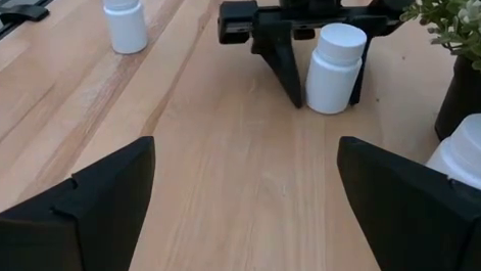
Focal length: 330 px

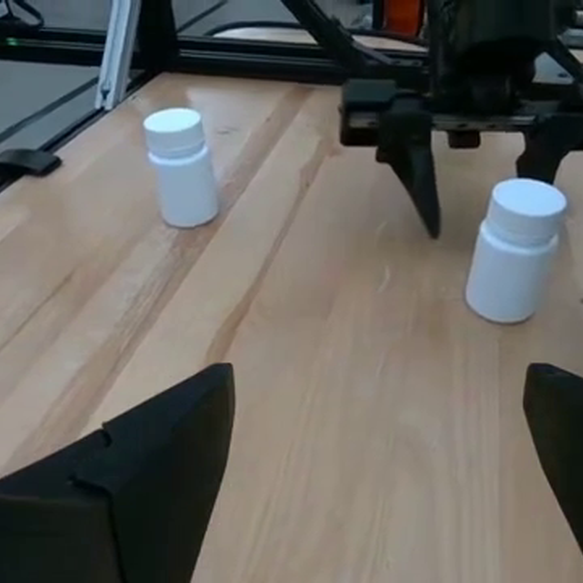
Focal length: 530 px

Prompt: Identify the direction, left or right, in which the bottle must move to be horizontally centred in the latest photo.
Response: left

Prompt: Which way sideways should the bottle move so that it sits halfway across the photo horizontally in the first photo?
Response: left

